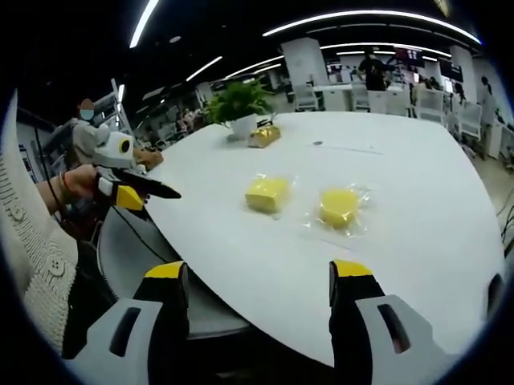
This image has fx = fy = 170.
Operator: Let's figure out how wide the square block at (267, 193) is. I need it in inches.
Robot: about 3.9 in
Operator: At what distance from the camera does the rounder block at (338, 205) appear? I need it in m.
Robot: about 0.288 m
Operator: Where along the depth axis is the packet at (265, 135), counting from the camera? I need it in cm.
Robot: about 73.1 cm
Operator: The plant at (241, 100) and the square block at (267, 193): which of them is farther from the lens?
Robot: the plant
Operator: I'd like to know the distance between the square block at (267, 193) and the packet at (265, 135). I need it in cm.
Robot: about 43.6 cm
